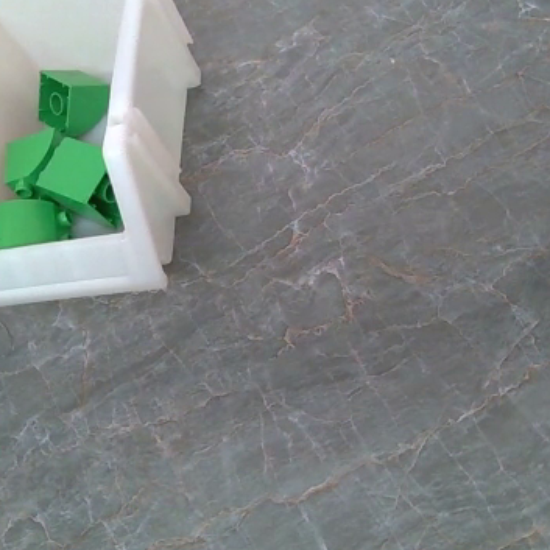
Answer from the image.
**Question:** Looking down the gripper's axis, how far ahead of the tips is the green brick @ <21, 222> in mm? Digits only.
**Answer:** 241

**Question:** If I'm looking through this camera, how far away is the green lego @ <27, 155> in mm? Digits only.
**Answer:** 336

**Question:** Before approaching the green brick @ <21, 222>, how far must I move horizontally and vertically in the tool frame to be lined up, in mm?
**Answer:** left 127, then down 37

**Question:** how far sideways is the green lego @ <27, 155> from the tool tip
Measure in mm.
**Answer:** left 128

